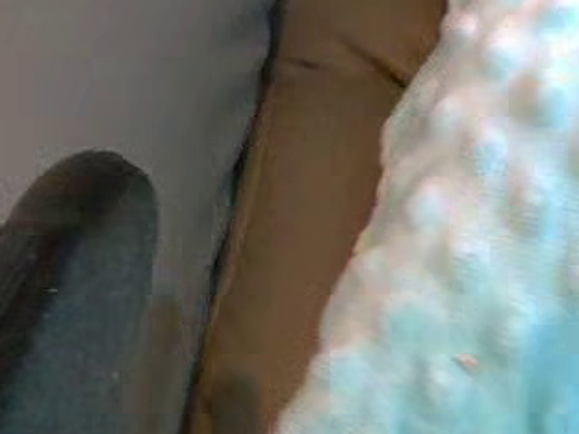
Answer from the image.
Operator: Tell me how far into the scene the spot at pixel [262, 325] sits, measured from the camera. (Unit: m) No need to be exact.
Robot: 0.26 metres
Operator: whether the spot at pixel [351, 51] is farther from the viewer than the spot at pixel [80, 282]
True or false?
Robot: true
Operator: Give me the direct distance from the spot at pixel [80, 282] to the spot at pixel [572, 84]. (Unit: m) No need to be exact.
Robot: 0.14 metres
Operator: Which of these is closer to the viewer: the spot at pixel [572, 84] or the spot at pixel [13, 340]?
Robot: the spot at pixel [13, 340]
